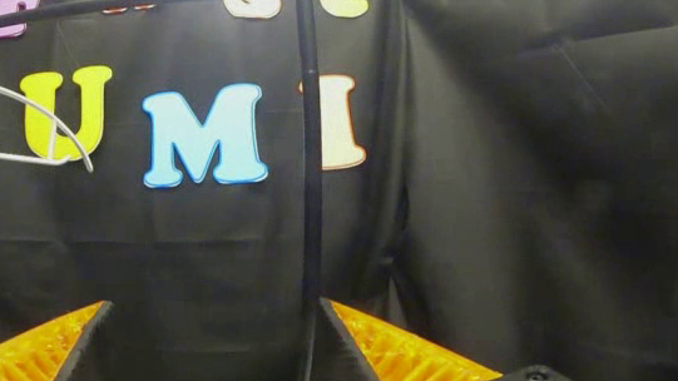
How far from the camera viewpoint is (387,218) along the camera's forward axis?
1.065 m

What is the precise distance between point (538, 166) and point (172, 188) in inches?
34.02

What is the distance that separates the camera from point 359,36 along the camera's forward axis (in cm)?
113.1

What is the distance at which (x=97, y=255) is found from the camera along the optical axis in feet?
2.883

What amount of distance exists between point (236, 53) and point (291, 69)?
0.168 metres

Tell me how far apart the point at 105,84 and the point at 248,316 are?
0.835 meters

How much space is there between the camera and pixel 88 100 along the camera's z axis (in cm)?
92.5

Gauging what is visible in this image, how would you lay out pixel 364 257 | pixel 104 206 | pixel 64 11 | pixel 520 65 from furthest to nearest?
pixel 364 257
pixel 104 206
pixel 520 65
pixel 64 11

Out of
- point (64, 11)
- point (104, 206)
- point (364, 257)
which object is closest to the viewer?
point (64, 11)

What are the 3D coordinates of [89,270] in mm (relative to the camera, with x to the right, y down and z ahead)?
(-614, 256, 864)

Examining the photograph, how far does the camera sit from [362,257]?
1.098 m

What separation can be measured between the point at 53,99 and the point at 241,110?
21.99 inches

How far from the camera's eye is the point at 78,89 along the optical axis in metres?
0.919

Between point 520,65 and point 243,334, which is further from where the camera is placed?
point 243,334

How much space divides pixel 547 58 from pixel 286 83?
69.4 cm

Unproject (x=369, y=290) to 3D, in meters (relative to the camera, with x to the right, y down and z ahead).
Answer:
(0.096, 0.315, 1.101)

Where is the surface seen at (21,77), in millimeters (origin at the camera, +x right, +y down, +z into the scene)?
(-924, -368, 865)

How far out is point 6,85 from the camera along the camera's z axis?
0.842 meters

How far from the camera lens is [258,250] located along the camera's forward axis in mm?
1013

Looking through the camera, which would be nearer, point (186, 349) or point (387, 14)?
point (186, 349)

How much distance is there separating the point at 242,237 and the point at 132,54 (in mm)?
676

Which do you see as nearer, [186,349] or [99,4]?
[99,4]

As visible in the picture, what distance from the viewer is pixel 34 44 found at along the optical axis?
88.8 cm
